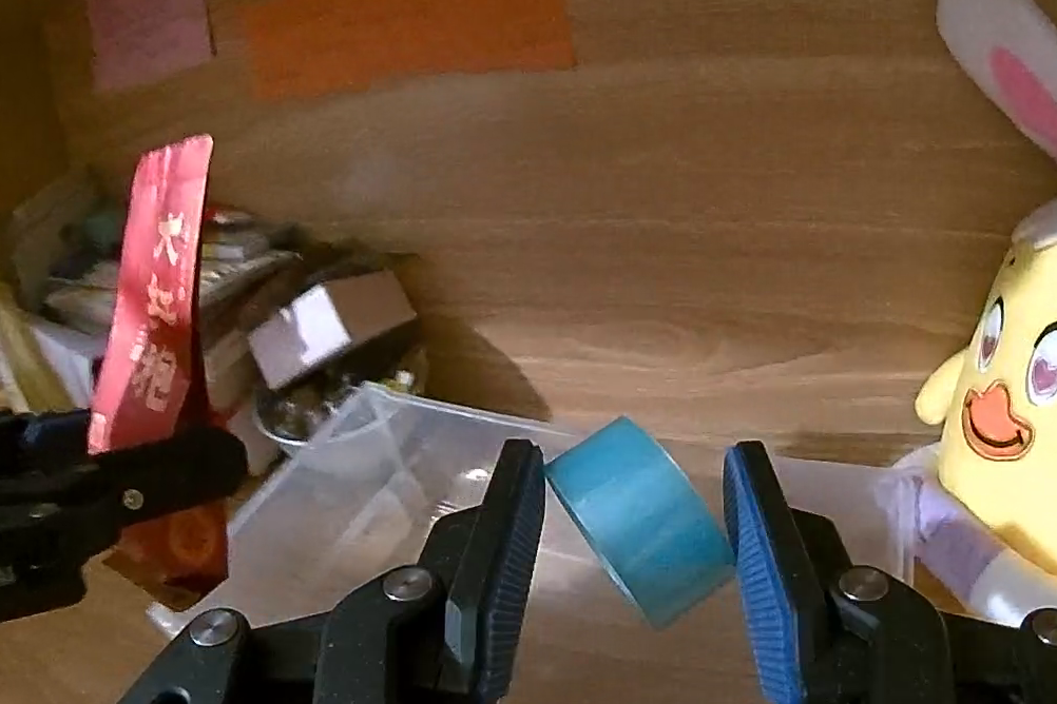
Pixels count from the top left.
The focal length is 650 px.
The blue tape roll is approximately two centimetres in width.
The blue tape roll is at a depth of eleven centimetres.
